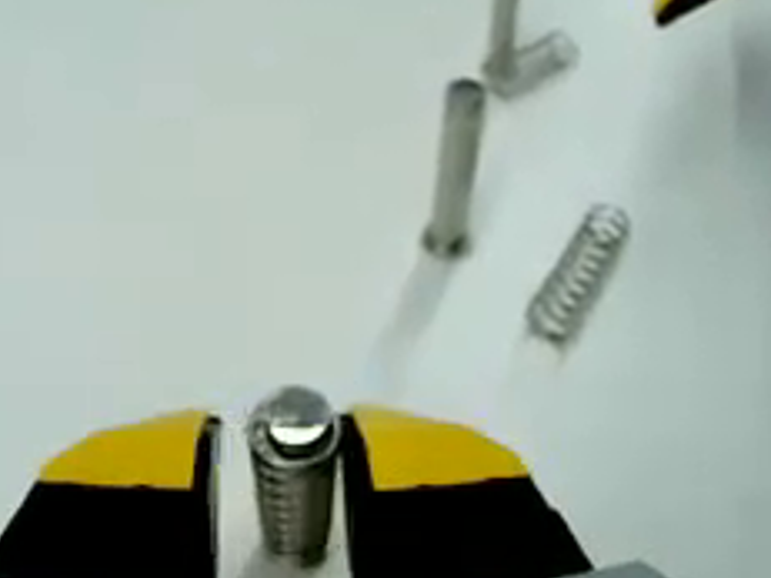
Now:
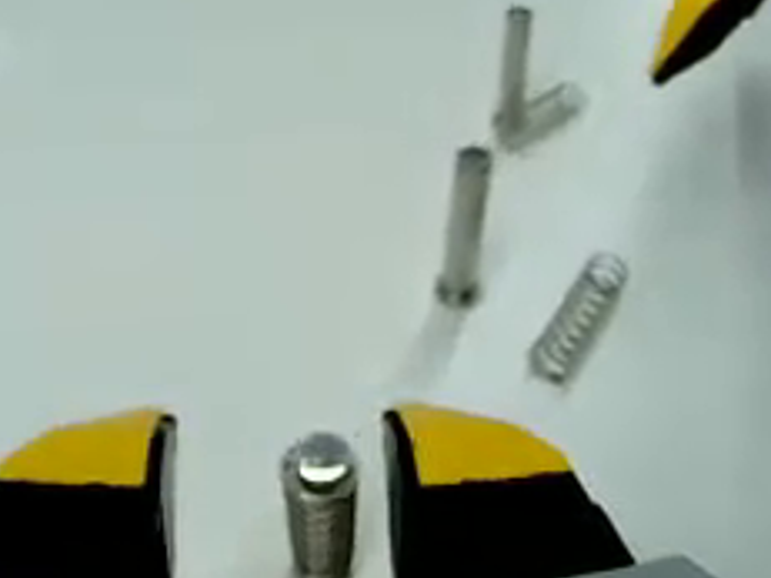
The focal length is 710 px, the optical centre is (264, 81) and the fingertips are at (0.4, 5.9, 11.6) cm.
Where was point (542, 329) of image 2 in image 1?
[540, 284]
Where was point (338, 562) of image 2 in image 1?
[314, 540]
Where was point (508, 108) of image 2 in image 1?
[498, 55]
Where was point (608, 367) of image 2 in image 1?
[609, 326]
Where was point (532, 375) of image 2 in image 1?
[529, 335]
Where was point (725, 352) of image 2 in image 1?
[732, 313]
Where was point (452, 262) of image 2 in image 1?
[441, 211]
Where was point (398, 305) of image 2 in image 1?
[382, 257]
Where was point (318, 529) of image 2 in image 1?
[291, 502]
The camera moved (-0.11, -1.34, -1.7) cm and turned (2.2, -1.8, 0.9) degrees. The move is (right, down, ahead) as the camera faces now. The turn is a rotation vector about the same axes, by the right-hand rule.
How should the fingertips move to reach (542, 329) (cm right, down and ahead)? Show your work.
Same point in image 1: (540, 284)
Lens distortion: too large to triangulate
Estimated depth: about 21.3 cm
Right of the camera: about 9.3 cm
Down from the camera: about 8.2 cm
From the fingertips = (right, down, depth) - fingertips = (9.3, 8.2, 21.3) - (0.4, 5.9, 11.6) = (8.9, 2.3, 9.7) cm
Is that point where the fingertips would close? no
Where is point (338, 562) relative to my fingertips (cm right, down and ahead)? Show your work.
Same point in image 1: (314, 540)
Lens distortion: too large to triangulate
Estimated depth: about 13.9 cm
Right of the camera: about 1.8 cm
Down from the camera: about 11.4 cm
From the fingertips = (right, down, depth) - fingertips = (1.8, 11.4, 13.9) - (0.4, 5.9, 11.6) = (1.4, 5.5, 2.3) cm
Is that point where the fingertips would close? no
